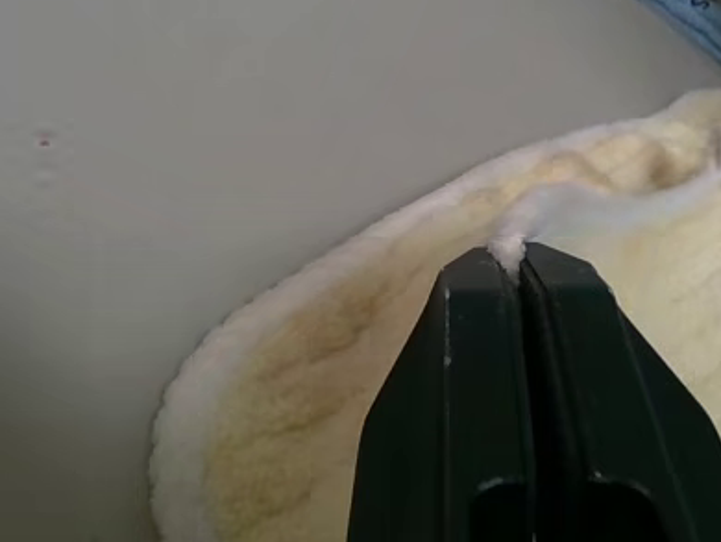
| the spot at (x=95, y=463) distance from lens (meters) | 0.118 |
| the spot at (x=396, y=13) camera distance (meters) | 0.276 |
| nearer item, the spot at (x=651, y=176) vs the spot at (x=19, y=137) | spot at (x=19, y=137) |
